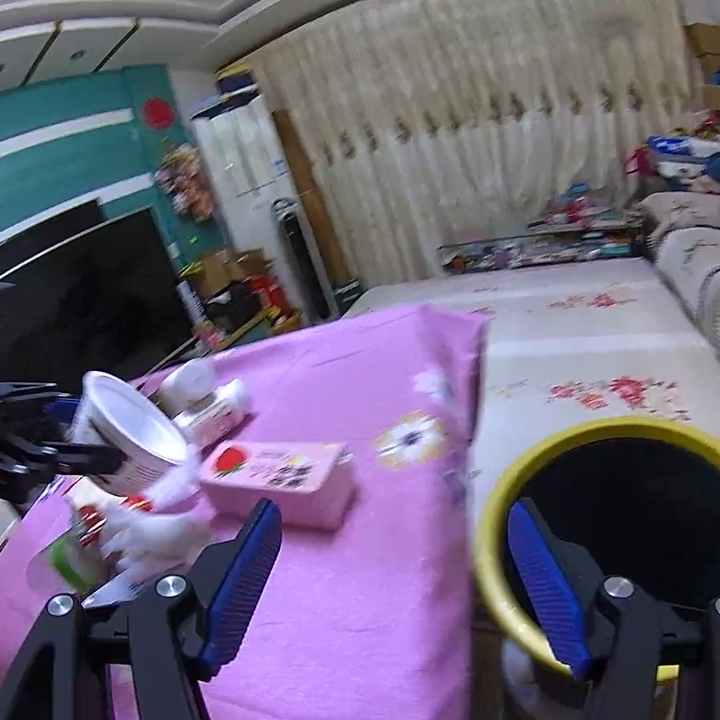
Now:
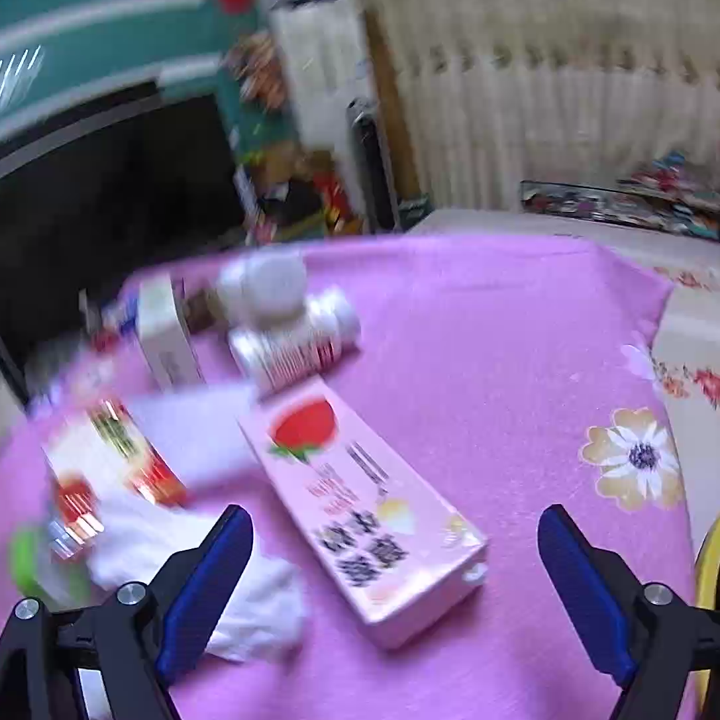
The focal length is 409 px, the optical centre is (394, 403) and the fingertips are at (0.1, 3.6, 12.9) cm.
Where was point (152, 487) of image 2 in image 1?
[134, 505]
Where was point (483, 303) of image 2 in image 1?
[332, 370]
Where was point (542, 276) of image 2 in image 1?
[374, 342]
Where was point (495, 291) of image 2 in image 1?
[342, 359]
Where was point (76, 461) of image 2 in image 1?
[86, 497]
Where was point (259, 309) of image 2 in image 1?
[189, 399]
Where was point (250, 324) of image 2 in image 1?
[185, 408]
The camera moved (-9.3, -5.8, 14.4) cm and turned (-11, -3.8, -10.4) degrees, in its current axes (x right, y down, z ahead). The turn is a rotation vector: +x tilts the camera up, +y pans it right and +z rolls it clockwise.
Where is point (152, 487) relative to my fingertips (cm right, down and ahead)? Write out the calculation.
Same point in image 1: (134, 505)
Lens distortion: large, but it has little effect on this depth
Without the rotation = (134, 505) rotated by (11, 3.8, 10.4) degrees = (168, 379)
Parallax in y = 379 - 487 = -108 px
Pixels from centre = 379 - 403 = -24 px
Depth = (focal length · move down - pixels from centre · move ahead) / parallax = (409 · (-5.8) - (-24) · 14.4) / (-108) = (-2372.2 - (-345.6)) / (-108) = -2026.6 / (-108) = 18.8 cm
Right of the camera ≈ -13.0 cm
Down from the camera ≈ 4.4 cm
Offset = (right, down, depth) - fingertips = (-13.0, 4.4, 18.8) - (0.1, 3.6, 12.9) = (-13.1, 0.8, 5.9) cm
Between the fingers? no
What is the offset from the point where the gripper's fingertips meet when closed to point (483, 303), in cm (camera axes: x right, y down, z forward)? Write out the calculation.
Same point in image 1: (332, 370)
Lens distortion: small
Without the rotation = (332, 370) rotated by (11, 3.8, 10.4) degrees = (372, 281)
Parallax in x = 372 - 483 = -111 px
Pixels from centre = 372 - 394 = -22 px
Depth = (focal length · move right - pixels from centre · move ahead) / parallax = (409 · (-9.3) - (-22) · 14.4) / (-111) = (-3803.7 - (-316.8)) / (-111) = -3486.9 / (-111) = 31.4 cm
Right of the camera ≈ 7.1 cm
Down from the camera ≈ -8.0 cm
Offset = (right, down, depth) - fingertips = (7.1, -8.0, 31.4) - (0.1, 3.6, 12.9) = (7.0, -11.6, 18.5) cm
Between the fingers? no
